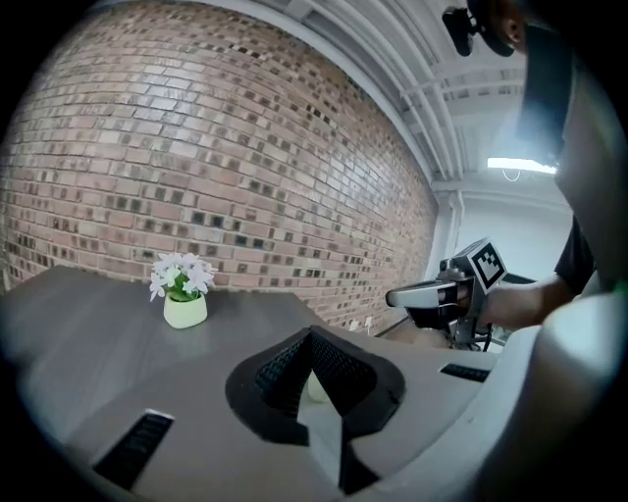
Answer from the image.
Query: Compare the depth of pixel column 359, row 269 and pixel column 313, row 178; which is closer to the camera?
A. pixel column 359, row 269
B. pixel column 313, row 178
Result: B
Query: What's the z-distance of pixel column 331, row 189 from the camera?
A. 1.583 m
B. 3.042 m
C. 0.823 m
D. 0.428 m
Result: C
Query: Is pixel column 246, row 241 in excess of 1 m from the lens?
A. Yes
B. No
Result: B
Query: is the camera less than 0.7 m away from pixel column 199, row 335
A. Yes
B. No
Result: A
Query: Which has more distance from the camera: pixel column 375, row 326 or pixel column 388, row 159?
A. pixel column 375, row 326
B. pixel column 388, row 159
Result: A
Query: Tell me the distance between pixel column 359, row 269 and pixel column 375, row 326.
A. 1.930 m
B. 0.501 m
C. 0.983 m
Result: C
